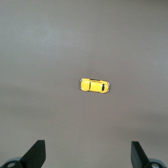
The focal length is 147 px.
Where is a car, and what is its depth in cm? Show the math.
Position in the image: (94, 86)
Edges: (80, 84), (109, 87)
Span in the image = sqrt((109 - 80)^2 + (87 - 84)^2) = 29 px
True span: about 11.1 cm
Depth = focal length * true span / span in the image = 147 * 11.1 / 29 = 56.3 cm
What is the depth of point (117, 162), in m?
0.616
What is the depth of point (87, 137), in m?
0.608
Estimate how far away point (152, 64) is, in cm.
54.9
